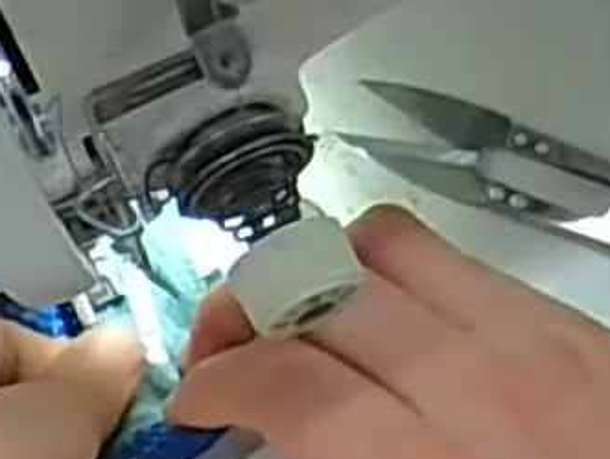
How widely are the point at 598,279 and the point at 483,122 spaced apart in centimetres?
5.1

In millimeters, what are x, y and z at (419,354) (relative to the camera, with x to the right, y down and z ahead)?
(23, 25, 257)

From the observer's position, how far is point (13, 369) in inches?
11.44

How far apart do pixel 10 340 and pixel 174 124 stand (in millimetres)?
111

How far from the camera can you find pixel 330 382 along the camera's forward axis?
25.0cm

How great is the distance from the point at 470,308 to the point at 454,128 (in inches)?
3.34

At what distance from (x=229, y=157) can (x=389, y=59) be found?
16.2 centimetres

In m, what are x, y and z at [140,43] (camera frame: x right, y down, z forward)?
(-0.022, -0.025, 0.173)

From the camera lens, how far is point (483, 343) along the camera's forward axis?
0.259m

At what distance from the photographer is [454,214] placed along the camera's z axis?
33.1cm

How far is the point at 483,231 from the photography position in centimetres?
32.9

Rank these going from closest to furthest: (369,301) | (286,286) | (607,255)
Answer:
(286,286)
(369,301)
(607,255)

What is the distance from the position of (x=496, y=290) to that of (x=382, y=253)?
26 mm

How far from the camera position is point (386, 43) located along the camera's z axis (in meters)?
0.356

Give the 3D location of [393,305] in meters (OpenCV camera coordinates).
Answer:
(0.019, 0.016, 0.266)

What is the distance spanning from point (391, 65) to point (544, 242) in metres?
0.069

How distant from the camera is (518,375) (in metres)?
0.255

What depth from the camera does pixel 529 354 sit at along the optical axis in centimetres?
26.0

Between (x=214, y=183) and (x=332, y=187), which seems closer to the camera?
(x=214, y=183)

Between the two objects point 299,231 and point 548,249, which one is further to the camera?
point 548,249

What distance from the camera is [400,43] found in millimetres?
356

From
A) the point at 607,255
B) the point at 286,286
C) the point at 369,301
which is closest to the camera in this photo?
the point at 286,286

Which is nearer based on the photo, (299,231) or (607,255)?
(299,231)
